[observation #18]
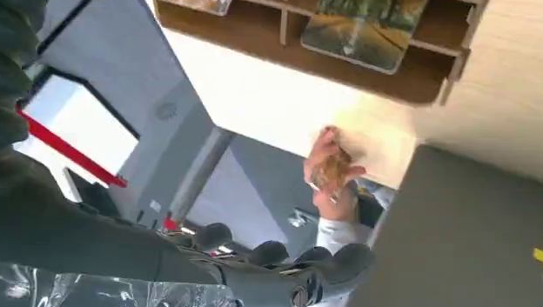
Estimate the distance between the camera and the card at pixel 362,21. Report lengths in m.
0.189

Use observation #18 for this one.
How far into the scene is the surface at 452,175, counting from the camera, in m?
0.441

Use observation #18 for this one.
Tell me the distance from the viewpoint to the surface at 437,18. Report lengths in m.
0.191

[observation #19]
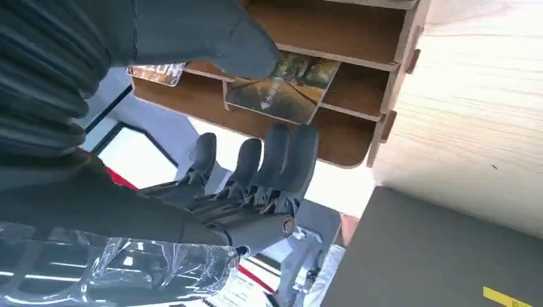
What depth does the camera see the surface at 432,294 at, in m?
0.304

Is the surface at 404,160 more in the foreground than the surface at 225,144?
Yes.

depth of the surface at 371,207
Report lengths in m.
0.393

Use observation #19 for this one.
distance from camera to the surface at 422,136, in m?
0.294

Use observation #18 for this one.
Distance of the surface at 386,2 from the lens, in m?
0.188

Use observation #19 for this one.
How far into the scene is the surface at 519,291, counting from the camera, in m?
0.305

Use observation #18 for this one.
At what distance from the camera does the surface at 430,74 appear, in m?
0.206

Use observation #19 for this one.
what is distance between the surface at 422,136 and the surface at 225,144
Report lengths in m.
0.373

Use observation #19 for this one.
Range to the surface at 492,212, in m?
0.343

